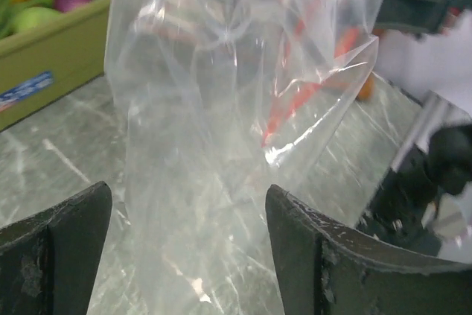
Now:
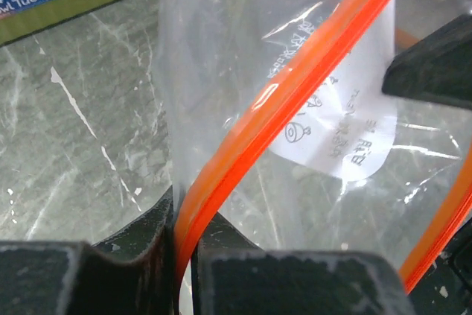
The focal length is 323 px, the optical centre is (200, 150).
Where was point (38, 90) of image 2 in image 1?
[37, 157]
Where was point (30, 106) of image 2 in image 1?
[33, 170]
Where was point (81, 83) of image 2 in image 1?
[70, 146]
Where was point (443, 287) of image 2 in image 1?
[374, 234]
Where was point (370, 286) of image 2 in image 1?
on the gripper
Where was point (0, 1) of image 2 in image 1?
[9, 94]
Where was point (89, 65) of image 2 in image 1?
[74, 132]
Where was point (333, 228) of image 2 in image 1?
hidden
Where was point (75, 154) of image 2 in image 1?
hidden
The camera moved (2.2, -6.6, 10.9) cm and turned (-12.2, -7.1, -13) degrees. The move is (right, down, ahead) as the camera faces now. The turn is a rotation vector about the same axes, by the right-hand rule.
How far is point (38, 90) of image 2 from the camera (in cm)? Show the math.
Same point in image 1: (37, 157)
Lens distortion: small
With the camera's turn undone = (37, 157) rotated by (12.2, 7.1, 13) degrees = (91, 57)
Disparity in x = 91 − 38 = 53 px
Pixels from centre = 91 − 200 = -109 px
Depth = (focal length × move right − pixels from centre × move ahead) ÷ disparity = (323 × 2.2 − (-109) × 10.9) ÷ 53 = (710.6 − (-1188.1)) ÷ 53 = 1898.7 ÷ 53 = 35.8 cm
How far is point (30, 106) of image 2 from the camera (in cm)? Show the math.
Same point in image 1: (33, 170)
Lens distortion: small
With the camera's turn undone = (33, 170) rotated by (12.2, 7.1, 13) degrees = (85, 69)
Disparity in x = 85 − 30 = 55 px
Pixels from centre = 85 − 200 = -115 px
Depth = (focal length × move right − pixels from centre × move ahead) ÷ disparity = (323 × 2.2 − (-115) × 10.9) ÷ 55 = (710.6 − (-1253.5)) ÷ 55 = 1964.1 ÷ 55 = 35.7 cm
